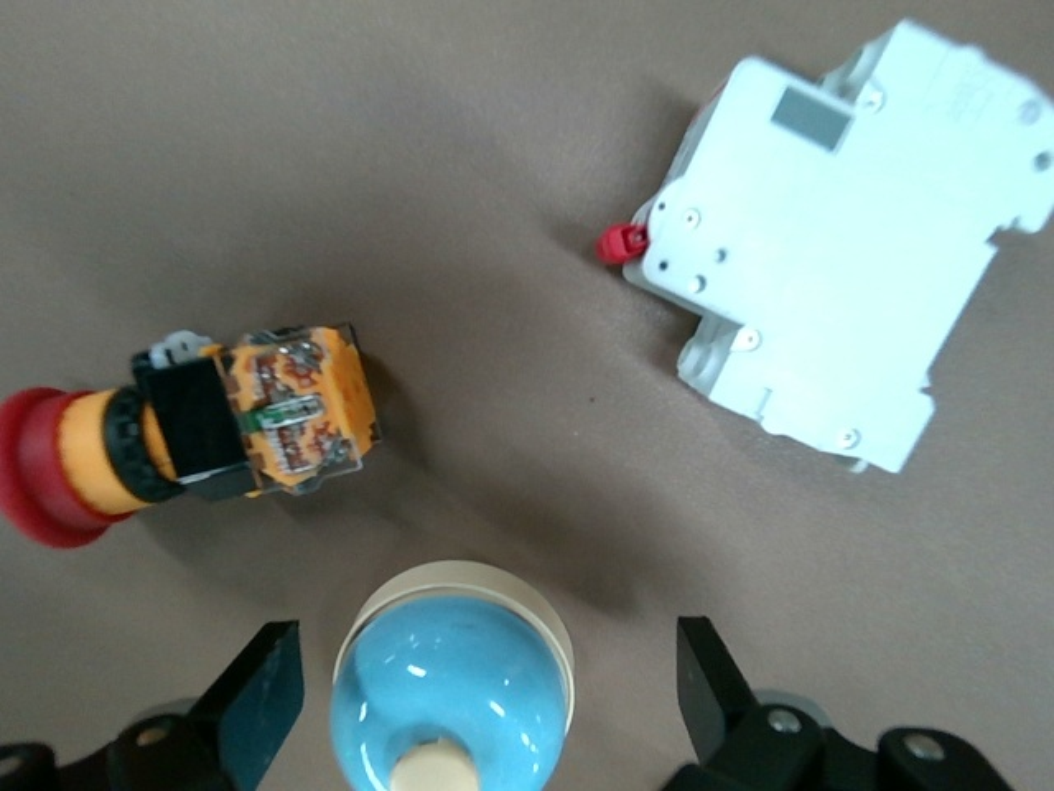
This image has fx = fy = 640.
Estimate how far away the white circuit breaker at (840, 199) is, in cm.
11.4
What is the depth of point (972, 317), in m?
0.155
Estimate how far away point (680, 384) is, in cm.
16.1
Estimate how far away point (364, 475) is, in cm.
16.8
